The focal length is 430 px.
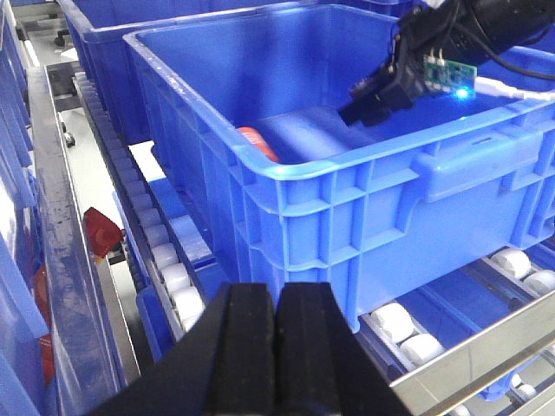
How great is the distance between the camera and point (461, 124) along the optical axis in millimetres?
281

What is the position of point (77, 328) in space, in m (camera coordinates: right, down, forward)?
(-0.144, 0.105, 0.329)

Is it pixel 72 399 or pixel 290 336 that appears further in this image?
pixel 72 399

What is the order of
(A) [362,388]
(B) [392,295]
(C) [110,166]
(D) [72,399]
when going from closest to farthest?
(A) [362,388]
(D) [72,399]
(B) [392,295]
(C) [110,166]

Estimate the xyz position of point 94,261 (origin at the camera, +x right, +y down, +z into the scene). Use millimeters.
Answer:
(-163, 67, 406)

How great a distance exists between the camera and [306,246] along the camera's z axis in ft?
0.91

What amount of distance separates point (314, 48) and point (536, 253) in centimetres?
40.2

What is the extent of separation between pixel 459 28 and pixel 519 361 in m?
0.29

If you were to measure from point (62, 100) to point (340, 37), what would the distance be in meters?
0.67

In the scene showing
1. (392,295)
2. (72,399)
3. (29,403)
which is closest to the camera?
(29,403)

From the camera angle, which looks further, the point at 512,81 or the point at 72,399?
the point at 512,81

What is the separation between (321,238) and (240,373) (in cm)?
20.3

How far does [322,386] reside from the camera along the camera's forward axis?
73mm

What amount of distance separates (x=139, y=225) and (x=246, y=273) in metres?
0.19

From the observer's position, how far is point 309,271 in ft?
0.95

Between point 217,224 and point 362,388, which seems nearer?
point 362,388

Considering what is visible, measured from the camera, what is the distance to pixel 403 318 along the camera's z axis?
0.36m

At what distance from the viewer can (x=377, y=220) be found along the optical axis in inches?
11.60

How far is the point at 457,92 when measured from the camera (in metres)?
0.38

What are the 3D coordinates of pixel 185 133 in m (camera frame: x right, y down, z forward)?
(-0.078, -0.053, 0.403)

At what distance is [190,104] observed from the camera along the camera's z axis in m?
0.33

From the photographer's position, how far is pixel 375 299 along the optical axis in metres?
0.34

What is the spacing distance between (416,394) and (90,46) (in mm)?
545
